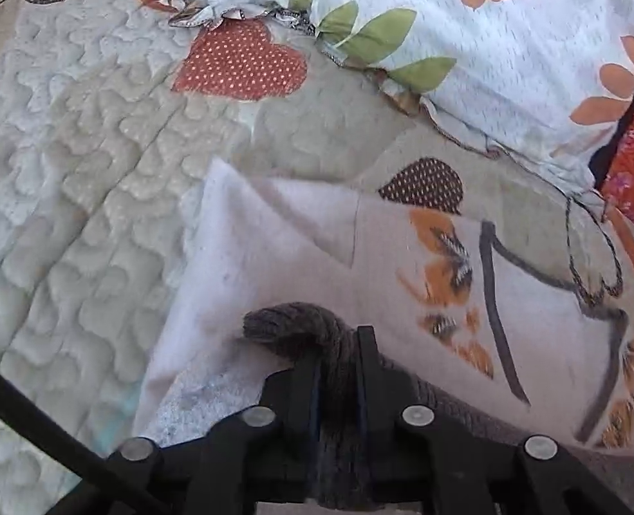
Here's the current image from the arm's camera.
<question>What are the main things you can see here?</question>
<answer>A gripper, a pale garment, a bed cover and patterned fabric</answer>
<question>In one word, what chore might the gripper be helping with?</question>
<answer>Folding</answer>
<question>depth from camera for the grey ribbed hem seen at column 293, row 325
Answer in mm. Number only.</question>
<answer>135</answer>
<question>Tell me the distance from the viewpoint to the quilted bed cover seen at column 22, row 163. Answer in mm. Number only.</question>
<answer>152</answer>
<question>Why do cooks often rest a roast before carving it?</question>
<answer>To keep the juices in</answer>
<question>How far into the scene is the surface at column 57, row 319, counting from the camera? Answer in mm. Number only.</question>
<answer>142</answer>
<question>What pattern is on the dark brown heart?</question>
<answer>Small light dots</answer>
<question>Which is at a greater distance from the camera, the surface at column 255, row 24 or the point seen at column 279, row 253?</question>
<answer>surface at column 255, row 24</answer>
